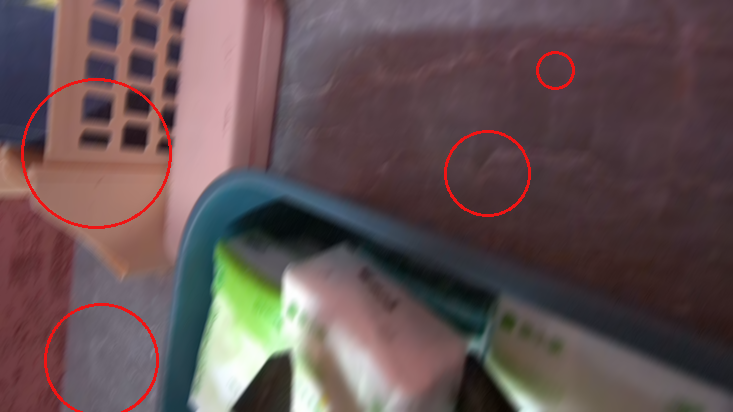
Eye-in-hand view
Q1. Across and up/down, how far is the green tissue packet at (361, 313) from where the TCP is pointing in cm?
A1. Left 0.2 cm, then up 1.5 cm.

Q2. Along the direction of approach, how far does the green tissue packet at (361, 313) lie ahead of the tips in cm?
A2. Roughly 0.6 cm.

